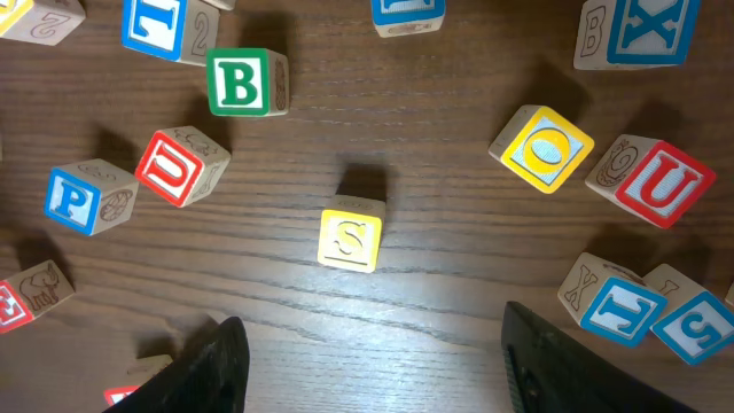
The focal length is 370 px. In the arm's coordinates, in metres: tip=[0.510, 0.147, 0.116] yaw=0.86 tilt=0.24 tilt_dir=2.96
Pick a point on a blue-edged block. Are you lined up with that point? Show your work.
Blue-edged block: pixel (72, 196)
Where the gripper would land: (390, 221)
Gap right in the picture: about -0.170 m
Gap up in the picture: about 0.015 m
Picture right, in the arm's axes = (cos(yaw), sin(yaw)) = (cos(0.86), sin(0.86)) = (0.652, 0.758)
Picture up, in the arm's axes = (-sin(yaw), cos(yaw)) = (-0.758, 0.652)
Move = gap right * picture right + gap up * picture up = -0.170 * (0.652, 0.758) + 0.015 * (-0.758, 0.652) = (-0.122, -0.119) m
Goal = tip + move = (0.510, 0.147) + (-0.122, -0.119) = (0.388, 0.028) m
Length of the move = sqrt((-0.122)^2 + (-0.119)^2) = 0.170 m
Lined up (within 0.02 m)? 0.170 >= 0.02, so no
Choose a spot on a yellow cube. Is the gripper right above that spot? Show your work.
Yellow cube: pixel (541, 147)
Where the gripper would land: (390, 221)
Gap right in the picture: about 0.067 m
Gap up in the picture: about 0.045 m
Picture right, in the arm's axes = (cos(yaw), sin(yaw)) = (cos(0.86), sin(0.86)) = (0.652, 0.758)
Picture up, in the arm's axes = (-sin(yaw), cos(yaw)) = (-0.758, 0.652)
Move = gap right * picture right + gap up * picture up = 0.067 * (0.652, 0.758) + 0.045 * (-0.758, 0.652) = (0.010, 0.080) m
Goal = tip + move = (0.510, 0.147) + (0.010, 0.080) = (0.520, 0.227) m
Length of the move = sqrt(0.010^2 + 0.080^2) = 0.081 m
Lined up (within 0.02 m)? 0.081 >= 0.02, so no
